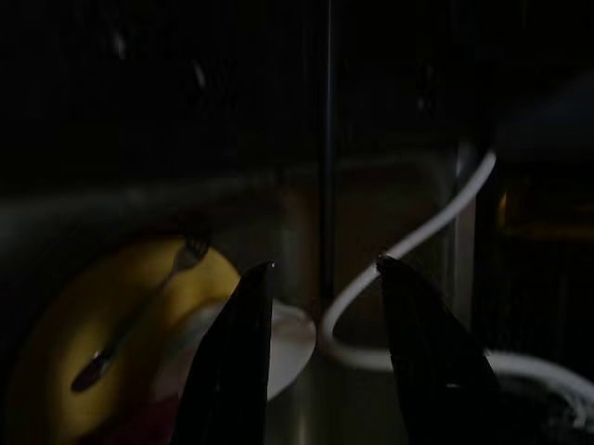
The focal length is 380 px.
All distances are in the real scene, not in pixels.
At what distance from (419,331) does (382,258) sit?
0.099ft

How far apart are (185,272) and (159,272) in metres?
0.018

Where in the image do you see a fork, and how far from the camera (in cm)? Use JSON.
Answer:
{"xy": [139, 311], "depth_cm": 22.7}

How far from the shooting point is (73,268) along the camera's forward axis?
0.214m

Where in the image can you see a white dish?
[288, 339]

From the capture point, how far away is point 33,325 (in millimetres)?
205

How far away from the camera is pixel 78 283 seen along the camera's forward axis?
211mm

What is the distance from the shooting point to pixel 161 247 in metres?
0.240

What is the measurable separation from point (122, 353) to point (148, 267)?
51 millimetres

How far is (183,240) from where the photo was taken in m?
0.247

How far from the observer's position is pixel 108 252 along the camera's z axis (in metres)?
0.224

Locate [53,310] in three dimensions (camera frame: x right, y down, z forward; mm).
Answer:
(-132, 51, 205)

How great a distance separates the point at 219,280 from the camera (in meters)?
0.263

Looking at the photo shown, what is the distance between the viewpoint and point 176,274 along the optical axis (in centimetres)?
24.5

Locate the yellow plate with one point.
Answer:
(56, 372)

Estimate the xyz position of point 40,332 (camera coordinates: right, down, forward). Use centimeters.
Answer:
(-13.7, 6.3, 20.3)
